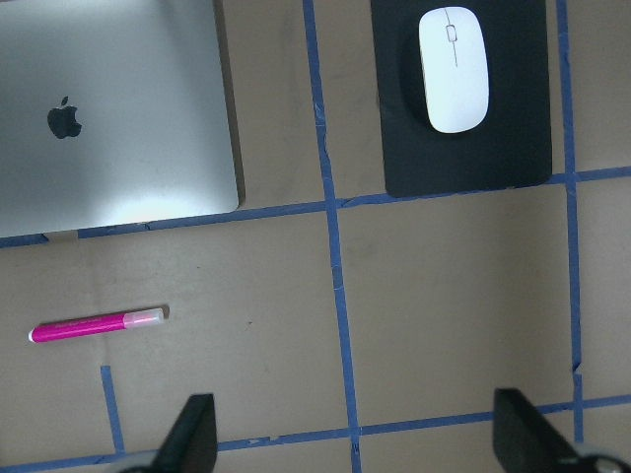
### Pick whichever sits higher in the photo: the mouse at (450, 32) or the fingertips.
The mouse at (450, 32) is higher in the photo.

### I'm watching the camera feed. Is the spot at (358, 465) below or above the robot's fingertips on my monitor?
The spot at (358, 465) appears below the robot's fingertips in the 2D image.

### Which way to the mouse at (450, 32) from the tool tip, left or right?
From what I can see, right.

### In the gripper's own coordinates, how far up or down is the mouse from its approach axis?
That's 21.2 cm up, gripper frame.

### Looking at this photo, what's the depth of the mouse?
Its depth is about 41.0 cm.

